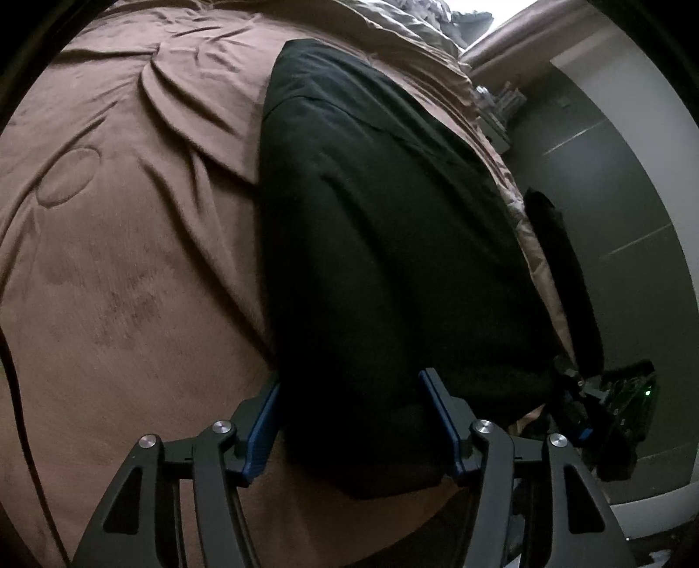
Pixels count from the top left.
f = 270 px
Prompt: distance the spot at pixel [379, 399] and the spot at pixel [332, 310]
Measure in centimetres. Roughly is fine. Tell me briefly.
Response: The distance from the spot at pixel [379, 399] to the spot at pixel [332, 310] is 4cm.

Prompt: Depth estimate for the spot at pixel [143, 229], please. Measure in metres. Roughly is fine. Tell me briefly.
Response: The estimated depth of the spot at pixel [143, 229] from the camera is 0.10m.

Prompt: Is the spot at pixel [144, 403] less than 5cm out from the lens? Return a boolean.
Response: false

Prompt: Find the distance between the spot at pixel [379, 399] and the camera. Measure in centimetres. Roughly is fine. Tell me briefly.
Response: The distance from the camera to the spot at pixel [379, 399] is 10cm.

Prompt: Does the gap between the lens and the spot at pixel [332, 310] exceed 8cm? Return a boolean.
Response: true

